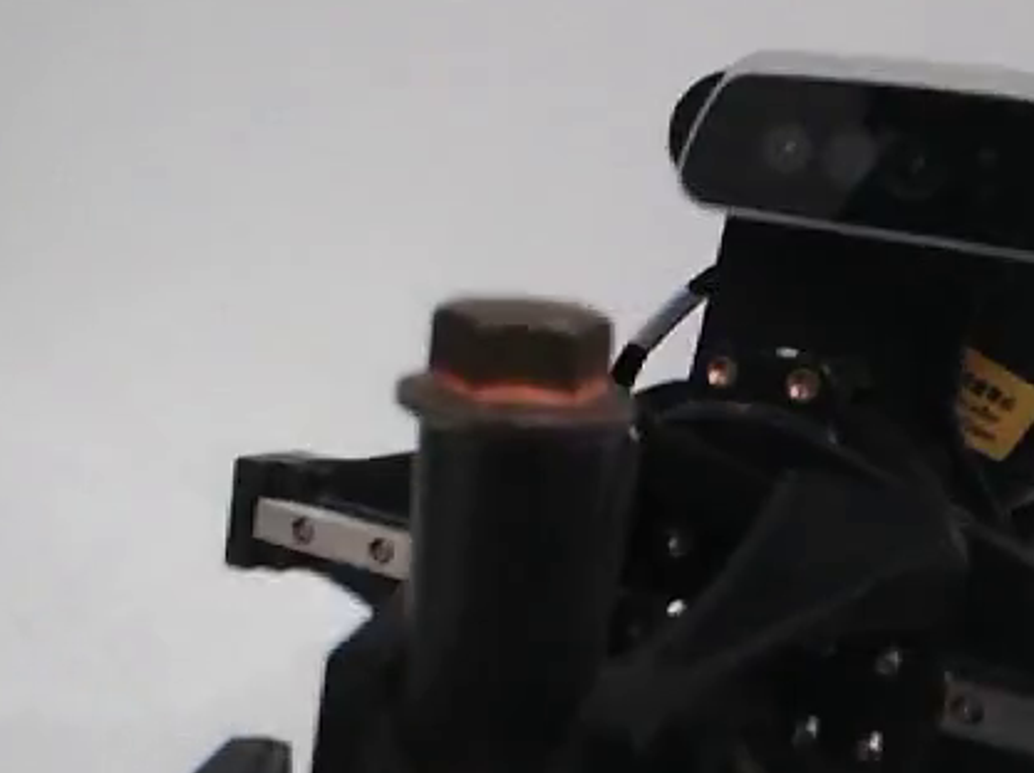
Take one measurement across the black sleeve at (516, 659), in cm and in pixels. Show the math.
True size ~ 1.8 cm
Edges: (406, 661), (600, 658)
Size in the image = sqrt((600 - 406)**2 + (661 - 658)**2) = 194 px
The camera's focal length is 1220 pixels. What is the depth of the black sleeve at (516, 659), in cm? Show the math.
Distance from the camera = focal length * true size / size in the image = 1220 * 1.8 / 194 = 11.3 cm
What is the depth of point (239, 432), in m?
0.819
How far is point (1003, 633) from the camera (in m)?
0.155
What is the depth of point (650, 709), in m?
0.110
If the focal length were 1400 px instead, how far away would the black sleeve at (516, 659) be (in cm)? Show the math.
Distance from the camera = focal length * true size / size in the image = 1400 * 1.8 / 194 = 13.0 cm
